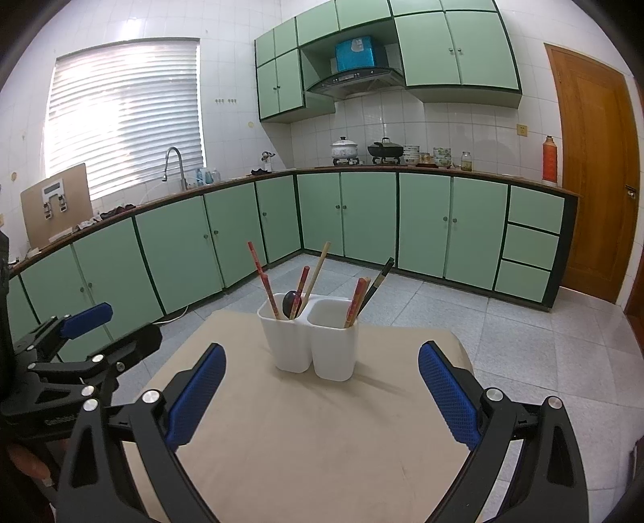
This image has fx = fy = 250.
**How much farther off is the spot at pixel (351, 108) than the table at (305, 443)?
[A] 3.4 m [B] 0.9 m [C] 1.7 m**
C

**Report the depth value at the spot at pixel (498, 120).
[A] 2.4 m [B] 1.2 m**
B

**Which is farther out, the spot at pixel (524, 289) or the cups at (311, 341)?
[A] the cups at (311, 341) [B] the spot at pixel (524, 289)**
B

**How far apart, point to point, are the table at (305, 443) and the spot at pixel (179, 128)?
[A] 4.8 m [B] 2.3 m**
B

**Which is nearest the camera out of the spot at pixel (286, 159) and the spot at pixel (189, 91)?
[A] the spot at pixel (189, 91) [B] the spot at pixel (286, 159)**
A

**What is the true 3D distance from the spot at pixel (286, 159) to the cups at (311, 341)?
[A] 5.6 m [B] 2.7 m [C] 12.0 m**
B

